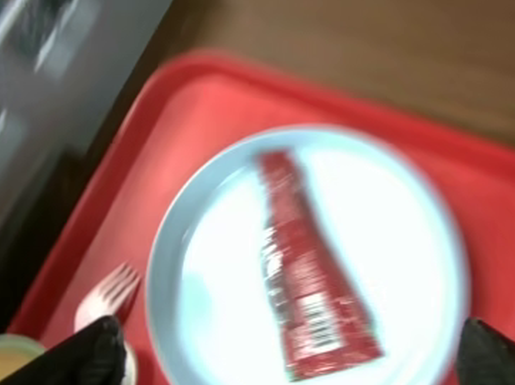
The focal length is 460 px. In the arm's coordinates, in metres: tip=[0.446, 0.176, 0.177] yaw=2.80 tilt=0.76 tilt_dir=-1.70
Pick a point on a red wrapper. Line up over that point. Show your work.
Red wrapper: pixel (320, 311)
Spot straight below the gripper: (351, 327)
Error right in the image ≈ -0.017 m
Error up in the image ≈ 0.009 m
Image right, in the arm's axes = (cos(yaw), sin(yaw)) = (cos(2.80), sin(2.80)) = (-0.942, 0.335)
Image up, in the arm's axes = (-sin(yaw), cos(yaw)) = (-0.335, -0.942)
Move = error right × image right + error up × image up = -0.017 × (-0.942, 0.335) + 0.009 × (-0.335, -0.942) = (0.013, -0.014) m
Target = tip + move = (0.446, 0.176) + (0.013, -0.014) = (0.459, 0.162) m
Length of the move = √(0.013² + (-0.014)²) = 0.019 m
Lined up before moving (within 0.02 m)? 0.019 < 0.02, so yes
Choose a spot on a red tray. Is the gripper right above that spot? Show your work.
Red tray: pixel (214, 100)
Spot straight below the gripper: (351, 327)
Error right in the image ≈ -0.094 m
Error up in the image ≈ 0.155 m
Image right, in the arm's axes = (cos(yaw), sin(yaw)) = (cos(2.80), sin(2.80)) = (-0.942, 0.335)
Image up, in the arm's axes = (-sin(yaw), cos(yaw)) = (-0.335, -0.942)
Move = error right × image right + error up × image up = -0.094 × (-0.942, 0.335) + 0.155 × (-0.335, -0.942) = (0.037, -0.177) m
Target = tip + move = (0.446, 0.176) + (0.037, -0.177) = (0.483, -0.001) m
Length of the move = √(0.037² + (-0.177)²) = 0.181 m
Lined up (within 0.02 m)? 0.181 ≥ 0.02, so no
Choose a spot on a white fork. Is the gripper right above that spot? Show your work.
White fork: pixel (105, 300)
Spot straight below the gripper: (351, 327)
Error right in the image ≈ -0.158 m
Error up in the image ≈ 0.016 m
Image right, in the arm's axes = (cos(yaw), sin(yaw)) = (cos(2.80), sin(2.80)) = (-0.942, 0.335)
Image up, in the arm's axes = (-sin(yaw), cos(yaw)) = (-0.335, -0.942)
Move = error right × image right + error up × image up = -0.158 × (-0.942, 0.335) + 0.016 × (-0.335, -0.942) = (0.143, -0.068) m
Target = tip + move = (0.446, 0.176) + (0.143, -0.068) = (0.589, 0.108) m
Length of the move = √(0.143² + (-0.068)²) = 0.158 m
Lined up (within 0.02 m)? 0.158 ≥ 0.02, so no
